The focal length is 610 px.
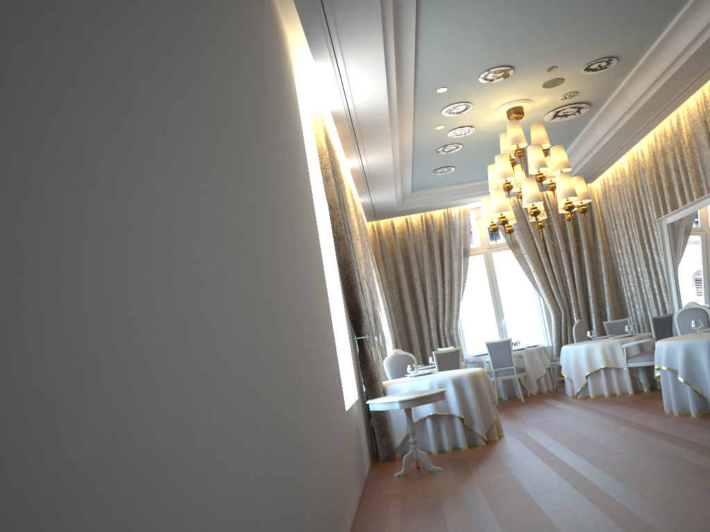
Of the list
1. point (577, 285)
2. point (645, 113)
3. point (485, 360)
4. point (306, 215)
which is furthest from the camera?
point (577, 285)

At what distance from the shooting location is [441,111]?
8.43 m

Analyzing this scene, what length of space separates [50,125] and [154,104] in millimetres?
673

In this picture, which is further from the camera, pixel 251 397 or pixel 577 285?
pixel 577 285

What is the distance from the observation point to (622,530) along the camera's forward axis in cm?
359

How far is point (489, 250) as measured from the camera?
1373cm

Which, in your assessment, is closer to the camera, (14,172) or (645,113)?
(14,172)

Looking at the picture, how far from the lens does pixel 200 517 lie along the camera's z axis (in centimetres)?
170

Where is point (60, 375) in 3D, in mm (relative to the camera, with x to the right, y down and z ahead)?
(-546, 202, 1140)

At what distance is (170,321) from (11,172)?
28.1 inches

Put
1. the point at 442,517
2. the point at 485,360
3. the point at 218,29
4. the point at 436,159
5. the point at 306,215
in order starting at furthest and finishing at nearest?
the point at 485,360
the point at 436,159
the point at 306,215
the point at 442,517
the point at 218,29

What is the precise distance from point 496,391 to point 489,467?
5.03 metres

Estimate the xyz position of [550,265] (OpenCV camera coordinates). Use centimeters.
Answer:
(425, -1, 1335)

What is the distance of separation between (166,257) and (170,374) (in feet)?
1.12

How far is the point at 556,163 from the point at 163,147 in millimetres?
7227

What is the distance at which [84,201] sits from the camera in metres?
1.35

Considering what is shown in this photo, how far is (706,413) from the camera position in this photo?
6771 mm

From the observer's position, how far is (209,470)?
1.83 meters

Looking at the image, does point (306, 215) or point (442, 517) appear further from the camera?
point (306, 215)

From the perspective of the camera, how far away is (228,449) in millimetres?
2038

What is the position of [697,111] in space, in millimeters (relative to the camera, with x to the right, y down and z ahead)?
(4975, -2253, 8941)

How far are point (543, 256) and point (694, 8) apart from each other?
710 centimetres

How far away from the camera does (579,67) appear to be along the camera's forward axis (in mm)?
7683
